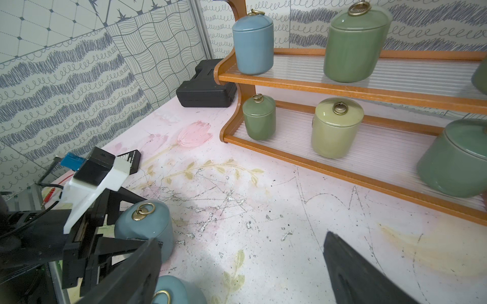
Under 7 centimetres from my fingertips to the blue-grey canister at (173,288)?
no
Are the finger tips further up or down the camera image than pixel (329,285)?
The finger tips are further up in the camera image.
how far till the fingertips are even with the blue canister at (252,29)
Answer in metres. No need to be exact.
0.27 metres ahead.
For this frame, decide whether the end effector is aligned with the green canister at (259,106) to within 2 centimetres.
no
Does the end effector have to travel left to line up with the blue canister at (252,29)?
no
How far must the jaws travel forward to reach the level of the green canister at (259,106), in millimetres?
About 305 millimetres along the axis.
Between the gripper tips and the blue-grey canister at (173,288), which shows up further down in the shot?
The blue-grey canister at (173,288) is further down in the shot.
